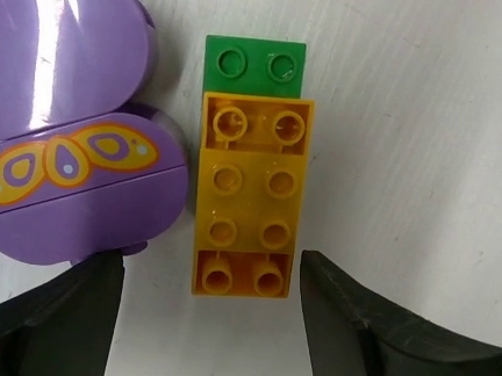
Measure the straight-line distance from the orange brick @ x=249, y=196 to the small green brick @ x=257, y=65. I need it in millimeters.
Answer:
42 millimeters
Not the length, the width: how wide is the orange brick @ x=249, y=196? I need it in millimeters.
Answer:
31 millimeters
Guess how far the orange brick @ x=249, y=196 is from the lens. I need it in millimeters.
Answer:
136 millimeters
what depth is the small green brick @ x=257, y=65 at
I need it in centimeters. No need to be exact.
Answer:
14 centimeters
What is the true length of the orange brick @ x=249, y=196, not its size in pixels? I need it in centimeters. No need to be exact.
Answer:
6 centimeters
